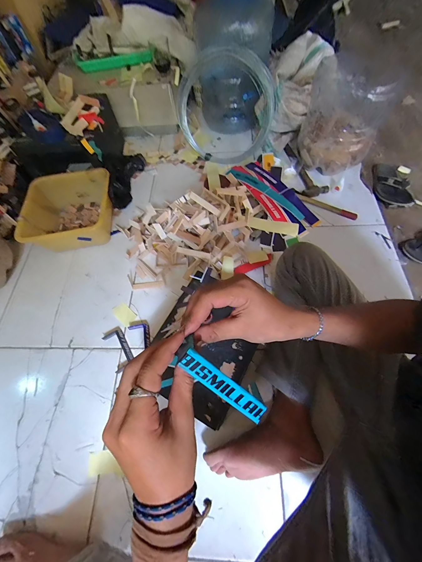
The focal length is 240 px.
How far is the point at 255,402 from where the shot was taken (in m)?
0.242

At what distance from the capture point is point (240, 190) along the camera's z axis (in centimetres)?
82.4

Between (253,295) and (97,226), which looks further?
(97,226)

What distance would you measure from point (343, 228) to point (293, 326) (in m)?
0.645

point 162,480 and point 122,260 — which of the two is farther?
point 122,260

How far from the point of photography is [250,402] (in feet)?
0.788

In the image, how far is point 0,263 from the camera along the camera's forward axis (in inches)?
29.06

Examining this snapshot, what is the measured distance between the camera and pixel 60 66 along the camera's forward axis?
956mm

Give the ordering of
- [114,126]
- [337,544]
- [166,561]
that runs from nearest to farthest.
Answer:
[166,561] → [337,544] → [114,126]

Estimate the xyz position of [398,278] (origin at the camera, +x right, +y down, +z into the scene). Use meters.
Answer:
(0.529, -0.007, 0.683)

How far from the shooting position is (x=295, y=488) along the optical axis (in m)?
0.501

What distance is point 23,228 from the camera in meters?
0.732

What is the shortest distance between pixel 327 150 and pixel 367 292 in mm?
483

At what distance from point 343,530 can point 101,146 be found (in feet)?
3.489

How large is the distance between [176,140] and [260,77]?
37.8cm

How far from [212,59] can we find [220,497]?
3.984 feet

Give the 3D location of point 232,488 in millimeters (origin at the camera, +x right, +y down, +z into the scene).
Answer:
(46, 438, 510)

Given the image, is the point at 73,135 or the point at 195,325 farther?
the point at 73,135

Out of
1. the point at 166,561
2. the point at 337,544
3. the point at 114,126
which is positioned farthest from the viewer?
the point at 114,126

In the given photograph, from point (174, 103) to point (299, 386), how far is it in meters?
1.006

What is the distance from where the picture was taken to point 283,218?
777mm

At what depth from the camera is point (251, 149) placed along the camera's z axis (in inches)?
36.61

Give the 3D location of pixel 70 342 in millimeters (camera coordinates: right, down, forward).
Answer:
(-397, 175, 681)
